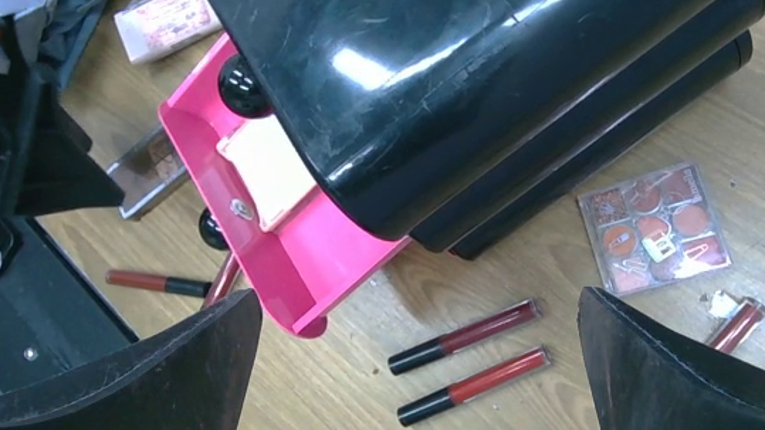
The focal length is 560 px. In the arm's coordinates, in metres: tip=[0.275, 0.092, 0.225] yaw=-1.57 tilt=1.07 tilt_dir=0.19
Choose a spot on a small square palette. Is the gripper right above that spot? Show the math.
Small square palette: at (655, 232)
Spot straight below the gripper: (538, 314)
Offset right in the picture: about 0.070 m
Offset up in the picture: about 0.047 m
Picture right, in the arm's axes = (cos(yaw), sin(yaw)) = (cos(-1.57), sin(-1.57)) = (0.001, -1.000)
Picture up, in the arm's axes = (-sin(yaw), cos(yaw)) = (1.000, 0.001)
Move = offset right * picture right + offset up * picture up = 0.070 * (0.001, -1.000) + 0.047 * (1.000, 0.001) = (0.047, -0.070) m
Target = tip + move = (0.275, 0.092) + (0.047, -0.070) = (0.322, 0.022) m
Length of the move = sqrt(0.047^2 + (-0.070)^2) = 0.084 m
Lined up (within 0.02 m)? 0.084 >= 0.02, so no
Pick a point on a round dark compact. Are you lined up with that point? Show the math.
Round dark compact: at (244, 98)
Spot straight below the gripper: (538, 314)
Offset right in the picture: about -0.102 m
Offset up in the picture: about 0.093 m
Picture right, in the arm's axes = (cos(yaw), sin(yaw)) = (cos(-1.57), sin(-1.57)) = (0.001, -1.000)
Picture up, in the arm's axes = (-sin(yaw), cos(yaw)) = (1.000, 0.001)
Move = offset right * picture right + offset up * picture up = -0.102 * (0.001, -1.000) + 0.093 * (1.000, 0.001) = (0.093, 0.102) m
Target = tip + move = (0.275, 0.092) + (0.093, 0.102) = (0.368, 0.194) m
Length of the move = sqrt(0.093^2 + 0.102^2) = 0.138 m
Lined up (within 0.02 m)? 0.138 >= 0.02, so no
